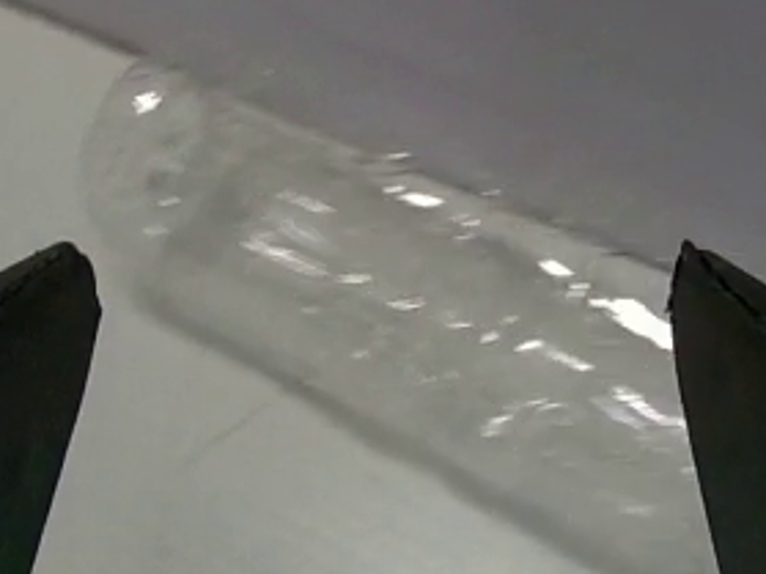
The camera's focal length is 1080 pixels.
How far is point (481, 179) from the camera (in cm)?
28.8
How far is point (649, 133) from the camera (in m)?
0.235
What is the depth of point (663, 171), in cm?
24.2
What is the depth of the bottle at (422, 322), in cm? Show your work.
Real span ≈ 7.0 cm
Edges: (362, 435), (488, 200)
Apparent span = √((488 − 362)² + (435 − 200)²) = 267 px
Depth = focal length × real span / apparent span = 1080 × 7.0 / 267 = 28.3 cm
